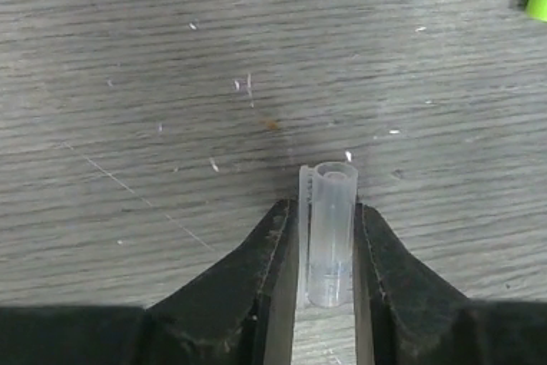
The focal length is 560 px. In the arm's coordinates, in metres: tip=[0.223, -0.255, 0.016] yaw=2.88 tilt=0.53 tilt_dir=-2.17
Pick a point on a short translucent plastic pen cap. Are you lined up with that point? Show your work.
Short translucent plastic pen cap: at (331, 183)
Where the gripper would land: (321, 214)
Offset right in the picture ~ 0.001 m
Offset up in the picture ~ 0.011 m
Picture right, in the arm's axes = (cos(yaw), sin(yaw)) = (cos(2.88), sin(2.88)) = (-0.966, 0.259)
Picture up, in the arm's axes = (-sin(yaw), cos(yaw)) = (-0.259, -0.966)
Move = offset right * picture right + offset up * picture up = 0.001 * (-0.966, 0.259) + 0.011 * (-0.259, -0.966) = (-0.004, -0.010) m
New position = tip + move = (0.223, -0.255) + (-0.004, -0.010) = (0.219, -0.265) m
Length of the move = sqrt((-0.004)**2 + (-0.010)**2) = 0.011 m
Lined up (within 0.02 m)? 0.011 < 0.02, so yes
